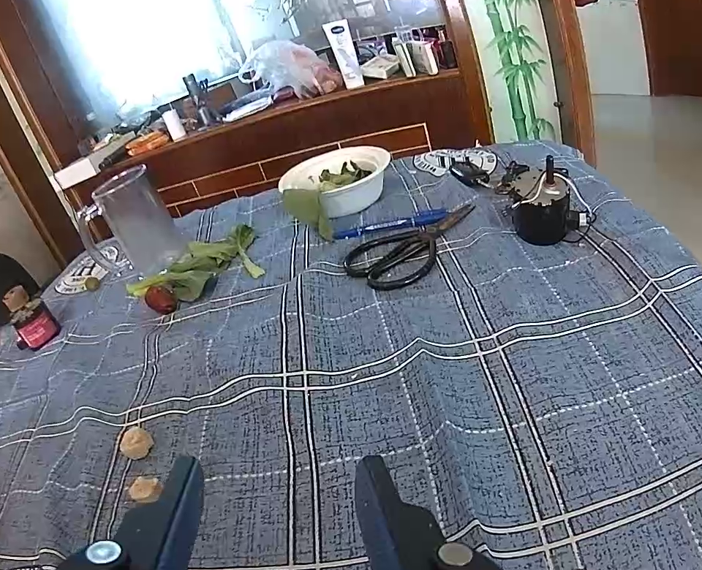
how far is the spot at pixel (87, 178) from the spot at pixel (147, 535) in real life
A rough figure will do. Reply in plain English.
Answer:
Estimated: 137 centimetres.
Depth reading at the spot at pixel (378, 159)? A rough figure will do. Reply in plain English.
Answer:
It's about 58 centimetres away.
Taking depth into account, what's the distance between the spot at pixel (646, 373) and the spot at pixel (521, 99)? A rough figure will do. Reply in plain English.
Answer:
That's roughly 95 centimetres.
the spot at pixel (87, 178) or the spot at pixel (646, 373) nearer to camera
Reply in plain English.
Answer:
Looks like the spot at pixel (646, 373).
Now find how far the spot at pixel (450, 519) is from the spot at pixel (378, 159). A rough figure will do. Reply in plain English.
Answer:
Straight line: 47 centimetres.
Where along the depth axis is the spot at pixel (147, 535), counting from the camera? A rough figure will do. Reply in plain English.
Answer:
7 centimetres from the camera.
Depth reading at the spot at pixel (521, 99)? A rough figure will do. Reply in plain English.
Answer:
I'd estimate 101 centimetres.
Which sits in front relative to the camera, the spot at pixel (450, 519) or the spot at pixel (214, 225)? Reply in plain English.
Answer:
That would be the spot at pixel (450, 519).
